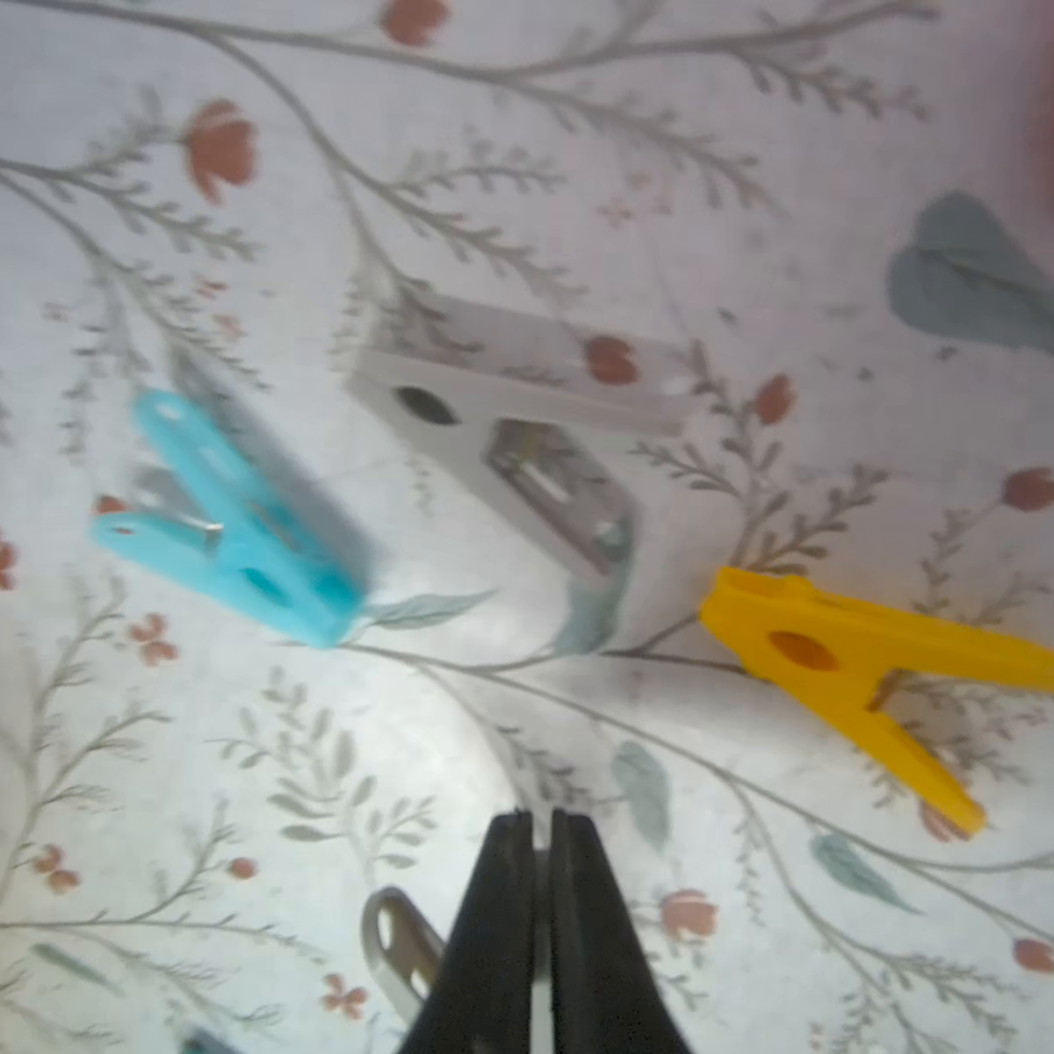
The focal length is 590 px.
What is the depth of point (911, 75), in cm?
8.6
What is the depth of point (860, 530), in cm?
10.0
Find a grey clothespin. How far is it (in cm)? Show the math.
Location: (486, 415)
Endpoints: (467, 487), (582, 344)
Size in the image = √((582 − 467)² + (487 − 344)²) = 184 px
Real size ≈ 3.1 cm
Depth = focal length × real size / size in the image = 590 × 3.1 / 184 = 9.9 cm
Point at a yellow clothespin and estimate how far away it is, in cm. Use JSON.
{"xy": [819, 642], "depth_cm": 9.6}
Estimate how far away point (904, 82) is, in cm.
8.7
